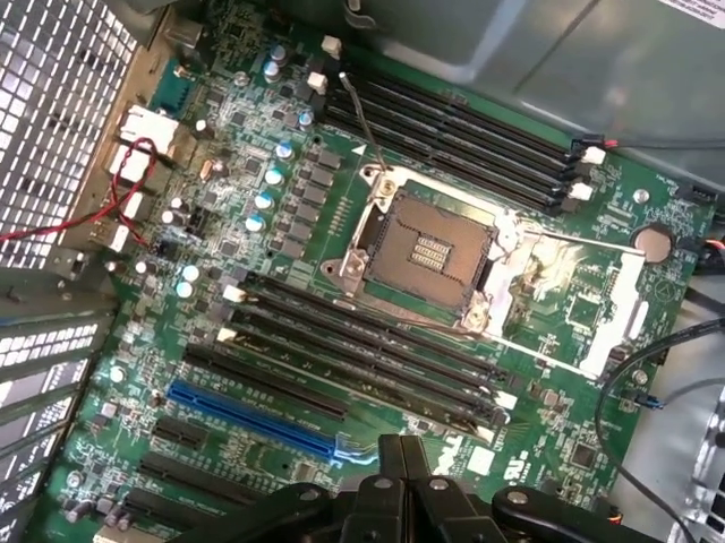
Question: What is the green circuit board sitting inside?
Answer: A metal computer case

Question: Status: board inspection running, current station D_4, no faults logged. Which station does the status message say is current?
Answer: The current station is D_4.

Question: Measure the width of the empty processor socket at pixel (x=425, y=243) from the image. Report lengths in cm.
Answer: 6.0

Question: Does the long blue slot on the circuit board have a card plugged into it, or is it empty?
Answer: Empty

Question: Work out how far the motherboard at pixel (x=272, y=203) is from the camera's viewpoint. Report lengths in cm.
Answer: 23.6

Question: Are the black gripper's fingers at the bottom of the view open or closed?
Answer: The gripper looks closed, with its fingers together in the middle.

